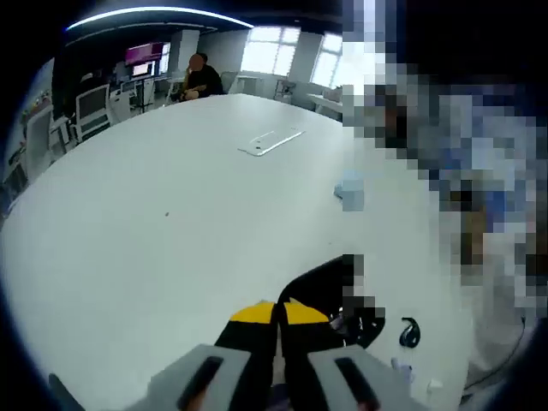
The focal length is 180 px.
the black ear-hook earbud near (409,332)-the person near (201,77) closer to camera	the black ear-hook earbud
the flat white strip near (270,141)-the white table near (171,240) closer to camera	the white table
the small pale blue case-like box near (349,190)-pixel (303,84) closer to camera	the small pale blue case-like box near (349,190)
pixel (277,193)-pixel (160,316) closer to camera	pixel (160,316)
pixel (403,165)-pixel (276,209) closer to camera	pixel (276,209)
pixel (313,326)-pixel (294,123) closer to camera	pixel (313,326)
